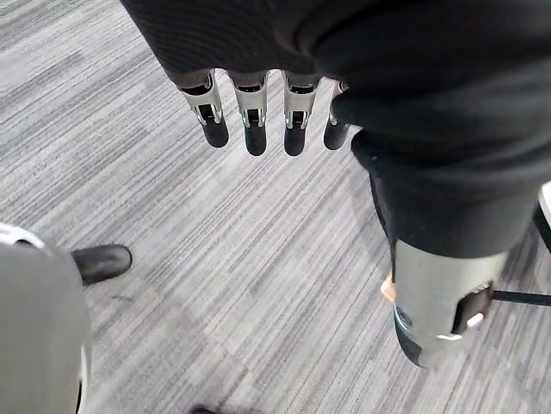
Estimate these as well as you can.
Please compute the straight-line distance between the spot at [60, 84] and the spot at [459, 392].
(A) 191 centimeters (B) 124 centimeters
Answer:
B
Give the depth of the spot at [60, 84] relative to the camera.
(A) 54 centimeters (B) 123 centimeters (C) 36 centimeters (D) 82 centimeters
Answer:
A
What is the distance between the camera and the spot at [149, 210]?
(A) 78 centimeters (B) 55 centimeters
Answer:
B
